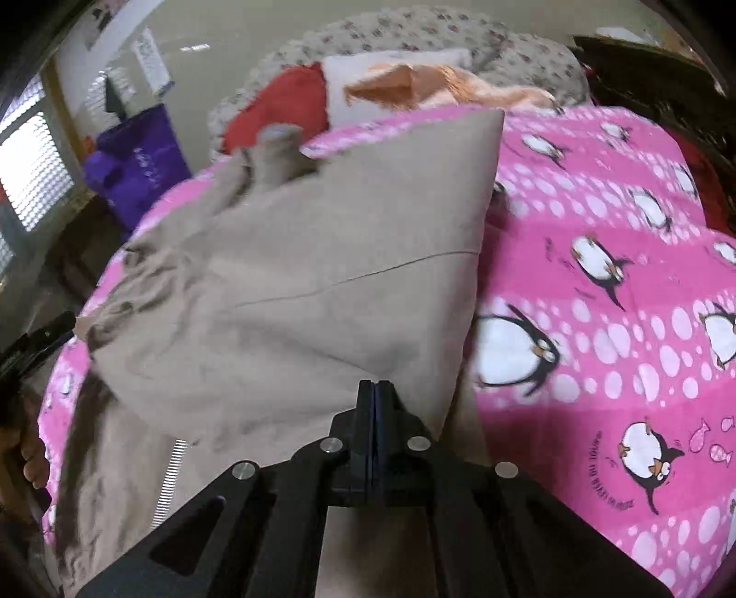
Comparing the point at column 574, row 138 and the point at column 412, row 270, the more distant object is the point at column 574, row 138.
Comparing the point at column 149, row 355 and the point at column 359, row 285, the more distant object is the point at column 149, row 355.
Comparing the point at column 449, row 436 and the point at column 164, row 187, the more distant object is the point at column 164, row 187.
The actual distance between the point at column 347, row 258 and the point at column 449, row 436 is close to 10.7 centimeters.
From the viewpoint of this photo, the point at column 347, row 258 is 15.4 centimeters away.
The straight-line distance between the point at column 412, row 270 and the point at column 359, row 285 is 2.8 centimeters.
